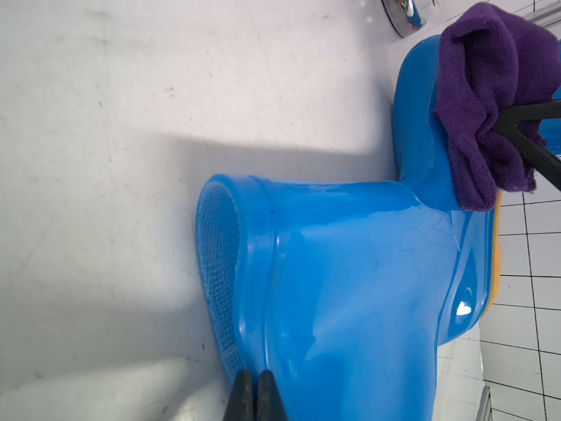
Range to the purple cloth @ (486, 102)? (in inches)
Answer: 8.7 inches
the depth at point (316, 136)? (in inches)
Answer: 6.8 inches
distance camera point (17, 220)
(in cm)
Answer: 5.8 centimeters
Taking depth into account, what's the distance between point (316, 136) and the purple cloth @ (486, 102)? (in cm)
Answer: 13.6 centimeters
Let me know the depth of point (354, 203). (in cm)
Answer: 13.1 centimeters
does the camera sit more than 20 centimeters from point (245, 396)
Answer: no
